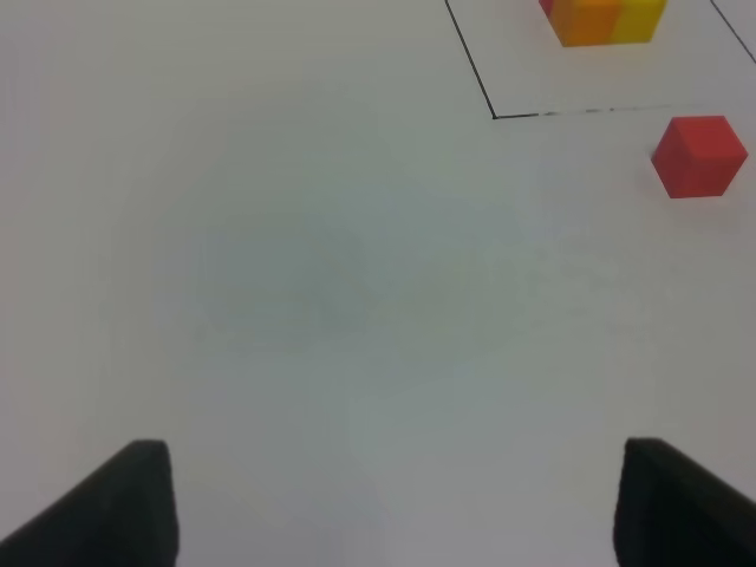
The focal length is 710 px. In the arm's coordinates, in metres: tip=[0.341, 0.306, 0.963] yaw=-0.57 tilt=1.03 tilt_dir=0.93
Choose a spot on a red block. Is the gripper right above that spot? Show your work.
Red block: at (699, 156)
Going straight down, the gripper lands: below the picture
Error right in the picture ≈ 0.229 m
Error up in the picture ≈ 0.295 m
Picture right, in the arm's axes = (cos(yaw), sin(yaw)) = (cos(-0.57), sin(-0.57)) = (0.842, -0.540)
Picture up, in the arm's axes = (-sin(yaw), cos(yaw)) = (0.540, 0.842)
Move = error right × picture right + error up × picture up = 0.229 × (0.842, -0.540) + 0.295 × (0.540, 0.842) = (0.352, 0.125) m
Target = tip + move = (0.341, 0.306) + (0.352, 0.125) = (0.693, 0.431) m
Distance to move = √(0.352² + 0.125²) = 0.374 m
Lined up (within 0.02 m)? 0.374 ≥ 0.02, so no
